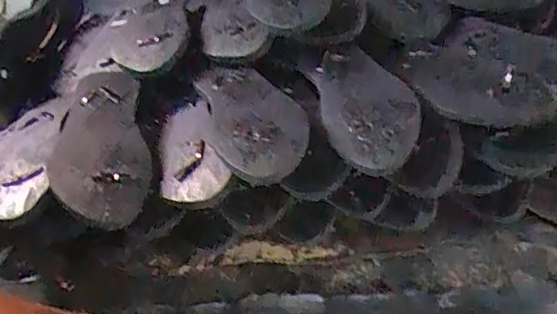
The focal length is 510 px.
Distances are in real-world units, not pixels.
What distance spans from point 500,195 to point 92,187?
1.338 ft

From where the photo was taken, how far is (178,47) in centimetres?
60.6

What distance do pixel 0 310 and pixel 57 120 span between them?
0.231m

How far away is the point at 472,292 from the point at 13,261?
46.3cm

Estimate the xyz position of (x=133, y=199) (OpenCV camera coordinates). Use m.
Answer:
(-0.133, 0.039, 0.469)

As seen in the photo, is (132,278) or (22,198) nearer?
(22,198)

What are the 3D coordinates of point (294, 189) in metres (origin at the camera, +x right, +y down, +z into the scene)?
(0.016, 0.031, 0.484)

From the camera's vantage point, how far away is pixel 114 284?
518 millimetres

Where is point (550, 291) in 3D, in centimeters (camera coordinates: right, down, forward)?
(26.1, 12.8, 49.1)

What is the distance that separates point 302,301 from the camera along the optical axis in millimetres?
496

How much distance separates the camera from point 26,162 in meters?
0.517

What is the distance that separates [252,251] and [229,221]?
1.53 inches

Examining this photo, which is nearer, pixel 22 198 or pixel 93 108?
pixel 22 198

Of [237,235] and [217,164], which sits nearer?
[217,164]

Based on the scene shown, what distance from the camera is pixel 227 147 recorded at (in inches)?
18.45

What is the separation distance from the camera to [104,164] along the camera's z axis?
1.594 feet

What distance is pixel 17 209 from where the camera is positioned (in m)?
0.464

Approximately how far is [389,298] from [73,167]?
1.071 ft

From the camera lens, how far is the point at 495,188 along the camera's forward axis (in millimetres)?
531

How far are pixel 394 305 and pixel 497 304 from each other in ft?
0.319

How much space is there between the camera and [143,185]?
47.7 cm
